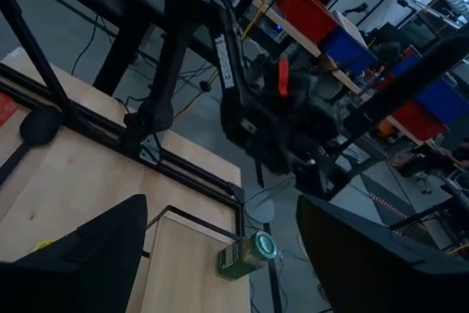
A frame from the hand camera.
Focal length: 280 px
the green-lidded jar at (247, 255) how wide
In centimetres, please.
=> Just about 5.1 centimetres.
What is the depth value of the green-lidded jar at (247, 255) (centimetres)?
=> The green-lidded jar at (247, 255) sits about 43.5 centimetres away.
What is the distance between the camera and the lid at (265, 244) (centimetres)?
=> 43.3 centimetres.
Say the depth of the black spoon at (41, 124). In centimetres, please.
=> 60.6 centimetres, roughly.
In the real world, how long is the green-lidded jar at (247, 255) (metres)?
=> That's around 0.111 metres.
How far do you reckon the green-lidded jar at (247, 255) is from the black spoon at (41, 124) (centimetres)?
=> About 49.9 centimetres apart.
